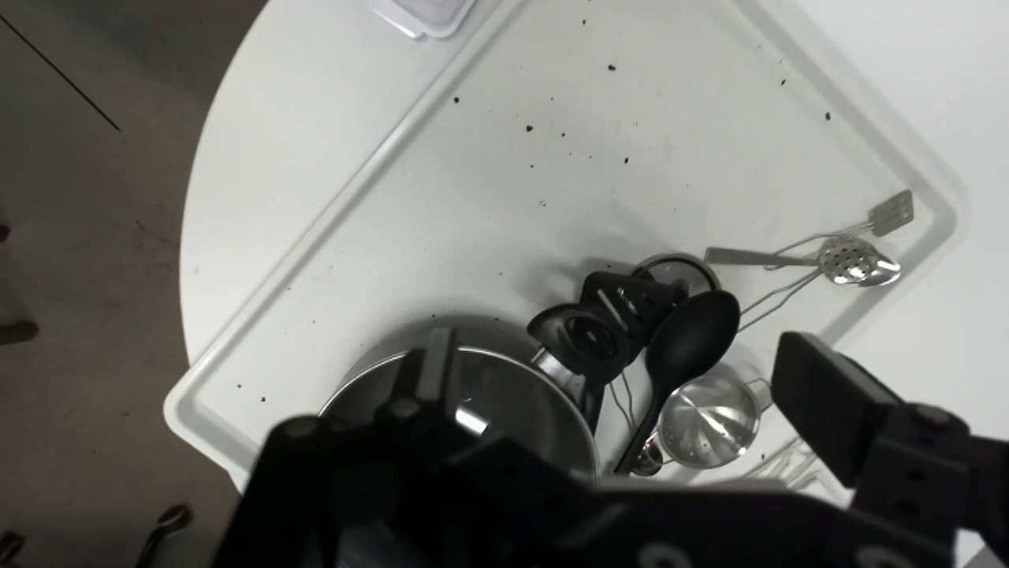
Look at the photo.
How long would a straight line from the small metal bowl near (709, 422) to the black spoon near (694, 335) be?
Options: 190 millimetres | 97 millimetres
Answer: 97 millimetres
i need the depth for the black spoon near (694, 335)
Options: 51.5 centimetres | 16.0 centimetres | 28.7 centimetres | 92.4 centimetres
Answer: 51.5 centimetres
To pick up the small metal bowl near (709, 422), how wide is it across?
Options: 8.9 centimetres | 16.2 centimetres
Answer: 8.9 centimetres
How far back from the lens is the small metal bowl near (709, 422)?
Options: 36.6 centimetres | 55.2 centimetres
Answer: 55.2 centimetres
